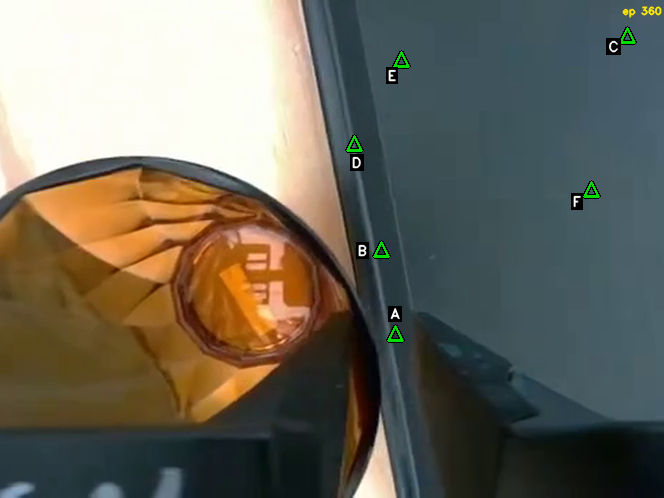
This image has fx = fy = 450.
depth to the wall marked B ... 7 in
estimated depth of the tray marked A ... 7 in
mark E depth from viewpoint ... 7 in
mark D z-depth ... 7 in
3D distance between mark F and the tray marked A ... 4 in
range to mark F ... 7 in
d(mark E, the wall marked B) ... 3 in
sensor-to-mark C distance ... 7 in
